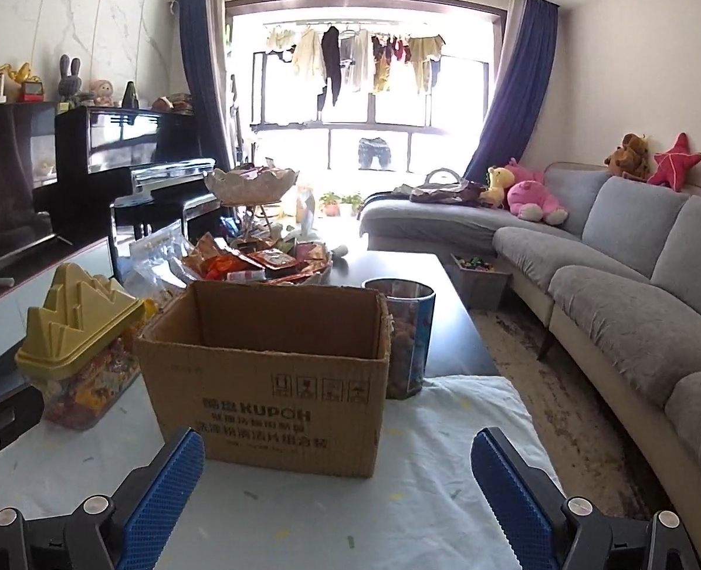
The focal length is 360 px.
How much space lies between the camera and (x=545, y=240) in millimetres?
1494

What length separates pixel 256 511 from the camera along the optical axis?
0.927 ft

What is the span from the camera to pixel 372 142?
411.8 cm

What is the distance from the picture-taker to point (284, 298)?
0.42 meters

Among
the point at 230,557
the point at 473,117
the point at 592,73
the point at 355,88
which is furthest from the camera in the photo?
the point at 473,117

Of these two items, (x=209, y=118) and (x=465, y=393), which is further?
(x=209, y=118)

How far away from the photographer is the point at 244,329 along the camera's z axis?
435 millimetres

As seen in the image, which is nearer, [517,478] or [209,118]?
[517,478]

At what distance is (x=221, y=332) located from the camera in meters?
0.44

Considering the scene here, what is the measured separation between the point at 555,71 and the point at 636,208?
164.6cm

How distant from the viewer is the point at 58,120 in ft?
4.20

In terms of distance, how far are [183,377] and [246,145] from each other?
4.21m

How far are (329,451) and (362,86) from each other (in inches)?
133.71

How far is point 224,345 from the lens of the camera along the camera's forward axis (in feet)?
1.46

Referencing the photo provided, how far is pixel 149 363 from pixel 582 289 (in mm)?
1167

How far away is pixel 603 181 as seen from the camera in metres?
1.75

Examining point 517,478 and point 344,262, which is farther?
point 344,262

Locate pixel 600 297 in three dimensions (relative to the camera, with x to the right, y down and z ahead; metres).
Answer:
(0.751, 0.016, 0.901)

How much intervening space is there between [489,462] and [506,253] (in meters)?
1.73

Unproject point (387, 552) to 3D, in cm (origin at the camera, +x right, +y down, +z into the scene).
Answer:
(3.4, 22.8, 24.8)

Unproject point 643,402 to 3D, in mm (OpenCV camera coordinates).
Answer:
(739, 265, 648)

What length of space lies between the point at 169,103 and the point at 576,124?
305.4cm

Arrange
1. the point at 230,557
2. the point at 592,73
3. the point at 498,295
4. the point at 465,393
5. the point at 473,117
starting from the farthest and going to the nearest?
the point at 473,117
the point at 592,73
the point at 498,295
the point at 465,393
the point at 230,557
